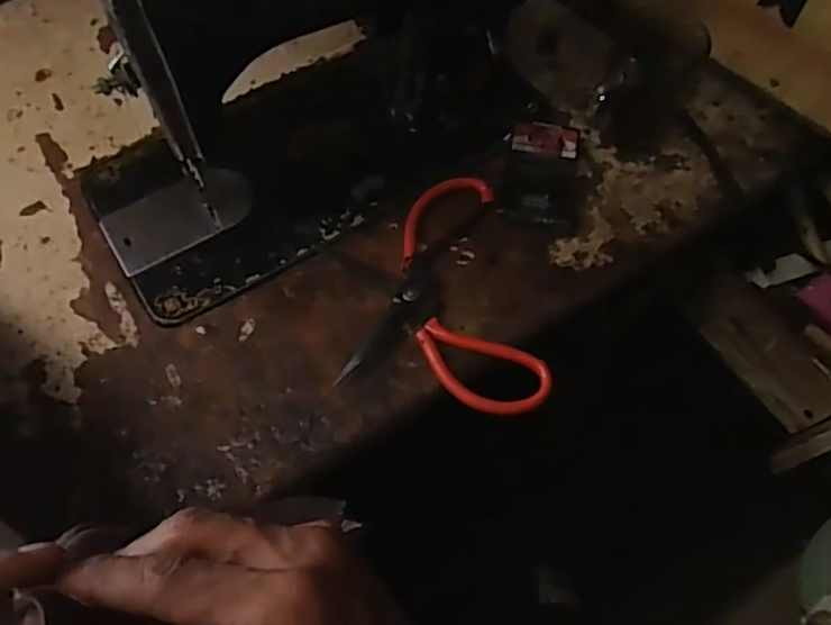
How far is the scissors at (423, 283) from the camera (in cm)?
48.2
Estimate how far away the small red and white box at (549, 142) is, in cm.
54.2
